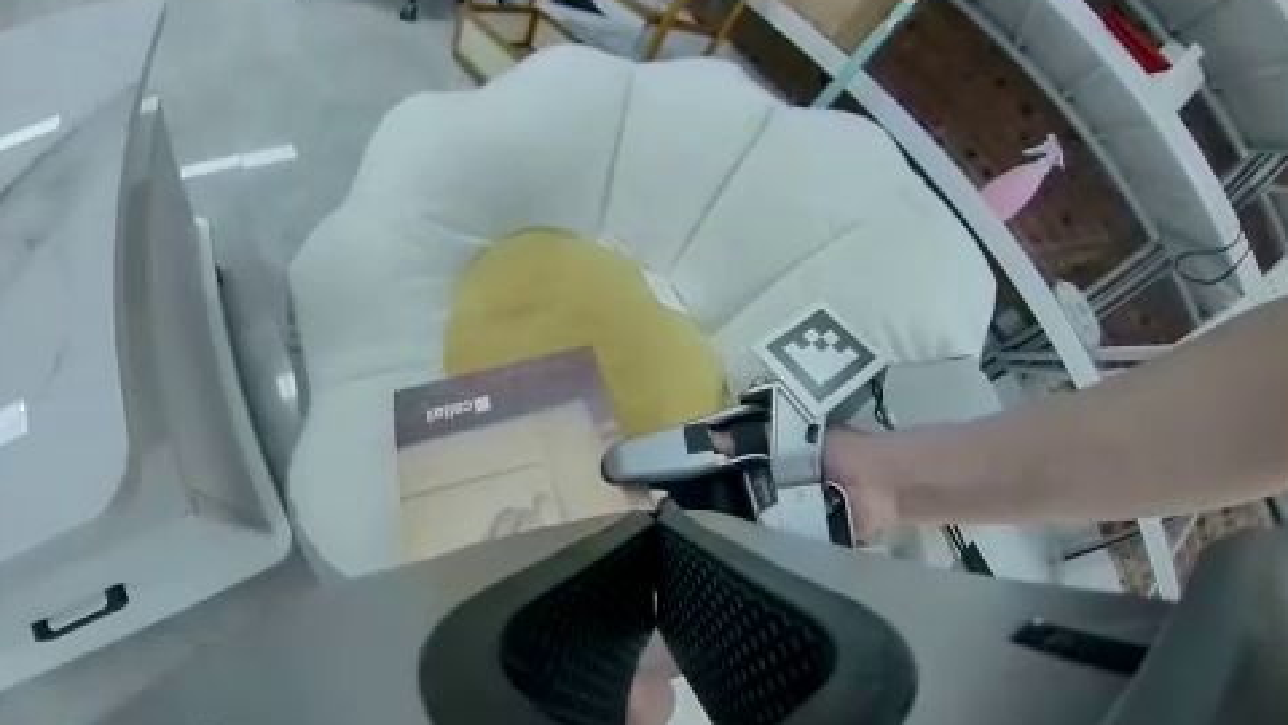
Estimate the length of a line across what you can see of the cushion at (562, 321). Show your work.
True size ≈ 37.1 cm
Edges: (455, 284), (724, 377)
Size in pixels = sqrt((724 - 455)^2 + (377 - 284)^2) = 285 px
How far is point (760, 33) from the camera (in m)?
1.409
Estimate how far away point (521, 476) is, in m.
0.251
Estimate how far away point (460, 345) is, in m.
0.399
